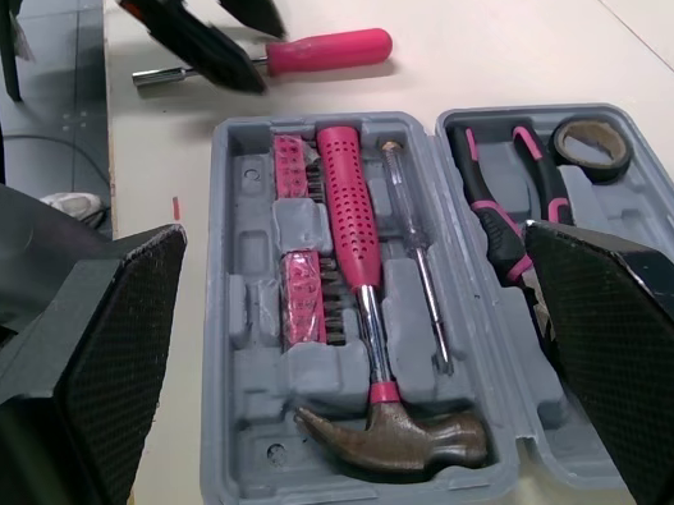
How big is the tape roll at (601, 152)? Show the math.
Actual size ≈ 4.4 cm
Edge pixels: (556, 128), (628, 167)
Apparent size = √((628 - 556)² + (167 - 128)²) = 82 px
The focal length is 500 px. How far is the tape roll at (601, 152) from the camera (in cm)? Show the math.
Depth = focal length × actual size / apparent size = 500 × 4.4 / 82 = 26.8 cm
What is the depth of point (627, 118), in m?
0.29
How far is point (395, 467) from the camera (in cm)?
18.3
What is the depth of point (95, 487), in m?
0.06
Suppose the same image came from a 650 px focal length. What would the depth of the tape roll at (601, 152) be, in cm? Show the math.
Depth = focal length × actual size / apparent size = 650 × 4.4 / 82 = 34.9 cm
